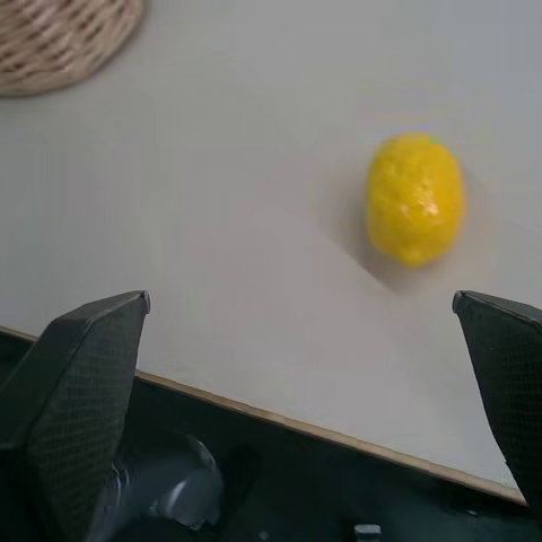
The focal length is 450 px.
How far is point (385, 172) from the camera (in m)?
0.221
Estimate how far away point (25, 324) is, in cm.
27.7
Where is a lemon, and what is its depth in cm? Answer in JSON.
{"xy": [416, 200], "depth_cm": 21.2}
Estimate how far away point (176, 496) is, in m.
0.463
